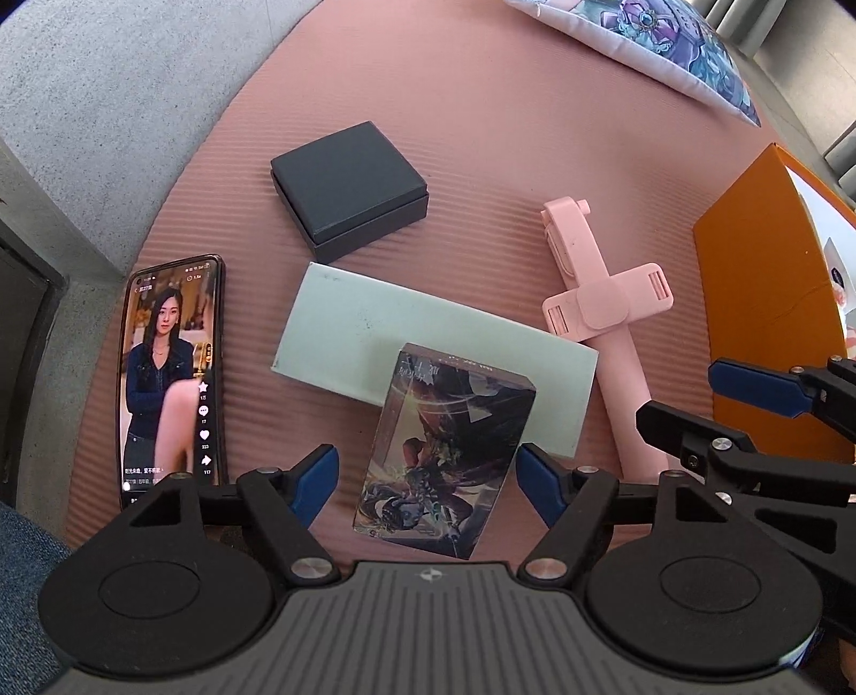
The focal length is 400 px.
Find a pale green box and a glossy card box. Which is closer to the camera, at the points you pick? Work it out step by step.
Pale green box: at (428, 332), depth ≈ 18.1 cm
Glossy card box: at (446, 455), depth ≈ 14.7 cm
Depths: 14.7 < 18.1
Closer to the camera: glossy card box
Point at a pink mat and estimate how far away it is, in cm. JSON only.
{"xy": [481, 160], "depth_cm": 26.9}
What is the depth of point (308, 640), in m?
0.043
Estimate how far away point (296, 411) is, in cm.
20.3
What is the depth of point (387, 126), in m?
0.272
